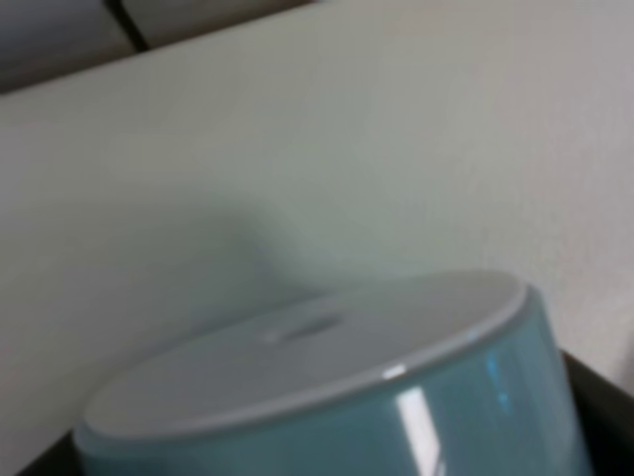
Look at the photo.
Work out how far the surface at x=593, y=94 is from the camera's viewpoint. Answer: 0.142 meters
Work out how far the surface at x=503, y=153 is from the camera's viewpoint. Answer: 0.140 meters
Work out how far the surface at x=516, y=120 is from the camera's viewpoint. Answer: 0.140 meters
